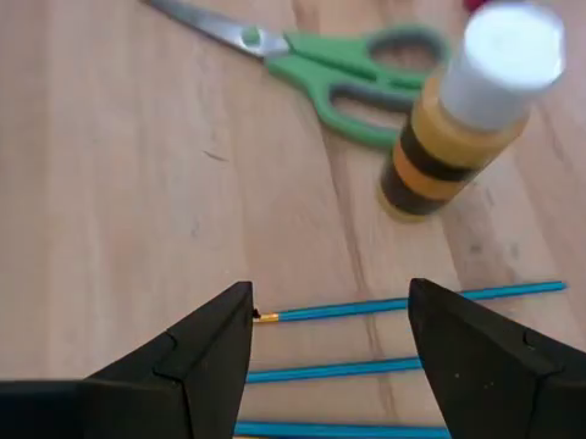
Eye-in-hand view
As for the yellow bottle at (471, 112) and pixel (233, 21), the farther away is pixel (233, 21).
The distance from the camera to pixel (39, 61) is 21.8 cm.
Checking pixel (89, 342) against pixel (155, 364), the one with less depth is pixel (155, 364).
